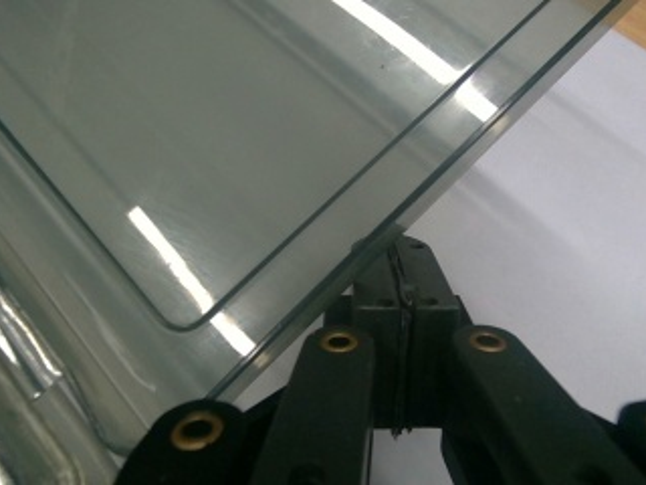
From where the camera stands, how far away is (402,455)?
0.257 feet

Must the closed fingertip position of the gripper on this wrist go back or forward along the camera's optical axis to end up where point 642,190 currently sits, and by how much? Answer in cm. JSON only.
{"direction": "forward", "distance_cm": 2.4}

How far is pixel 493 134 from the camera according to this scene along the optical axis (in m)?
0.14

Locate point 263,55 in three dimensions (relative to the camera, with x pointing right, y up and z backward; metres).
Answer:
(-0.021, 0.067, -0.158)

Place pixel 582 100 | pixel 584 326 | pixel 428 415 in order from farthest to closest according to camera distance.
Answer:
pixel 582 100 > pixel 584 326 > pixel 428 415

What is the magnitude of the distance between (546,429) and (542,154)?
0.11 metres

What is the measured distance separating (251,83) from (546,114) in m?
0.10

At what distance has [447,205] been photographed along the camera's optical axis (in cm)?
12.8

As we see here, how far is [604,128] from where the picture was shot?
147mm

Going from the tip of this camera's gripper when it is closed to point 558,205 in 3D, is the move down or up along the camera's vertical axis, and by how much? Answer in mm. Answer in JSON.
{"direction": "up", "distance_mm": 18}

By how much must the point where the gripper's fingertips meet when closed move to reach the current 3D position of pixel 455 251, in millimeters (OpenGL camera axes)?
(22, 4, -9)

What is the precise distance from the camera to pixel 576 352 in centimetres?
10.9

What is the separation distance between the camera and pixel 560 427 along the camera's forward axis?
50 millimetres

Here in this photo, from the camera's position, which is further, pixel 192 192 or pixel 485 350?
pixel 192 192

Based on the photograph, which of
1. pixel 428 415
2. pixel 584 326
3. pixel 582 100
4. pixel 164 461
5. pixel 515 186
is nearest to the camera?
pixel 164 461

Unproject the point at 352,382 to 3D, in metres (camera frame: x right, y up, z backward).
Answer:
(0.004, -0.020, -0.062)

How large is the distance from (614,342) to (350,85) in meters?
0.11

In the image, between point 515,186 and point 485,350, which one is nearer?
point 485,350

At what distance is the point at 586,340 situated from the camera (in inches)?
4.37

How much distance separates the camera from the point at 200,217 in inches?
4.72

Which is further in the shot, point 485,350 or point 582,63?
point 582,63

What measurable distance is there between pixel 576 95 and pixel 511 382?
5.37 inches

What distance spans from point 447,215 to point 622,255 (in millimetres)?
53

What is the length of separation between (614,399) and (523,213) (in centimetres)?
5.5

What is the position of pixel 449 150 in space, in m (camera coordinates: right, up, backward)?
(0.040, 0.029, -0.136)

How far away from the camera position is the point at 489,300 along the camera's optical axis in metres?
0.12

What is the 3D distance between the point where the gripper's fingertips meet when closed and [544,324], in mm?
46
